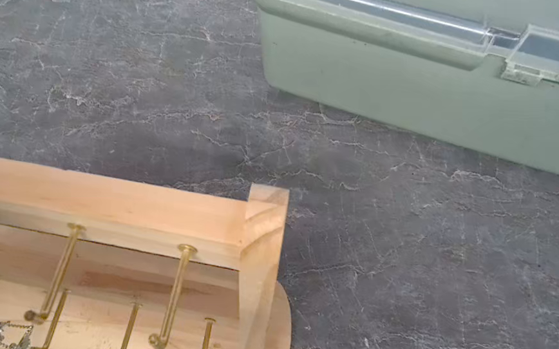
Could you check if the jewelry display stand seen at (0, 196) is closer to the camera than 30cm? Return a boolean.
true
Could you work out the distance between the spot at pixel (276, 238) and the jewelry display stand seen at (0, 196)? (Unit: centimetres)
9.6cm
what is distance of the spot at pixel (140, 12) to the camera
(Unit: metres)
0.450m
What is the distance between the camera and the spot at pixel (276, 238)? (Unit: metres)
0.127m
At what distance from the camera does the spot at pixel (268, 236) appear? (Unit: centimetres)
12.8cm
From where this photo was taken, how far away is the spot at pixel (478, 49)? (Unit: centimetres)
28.7cm
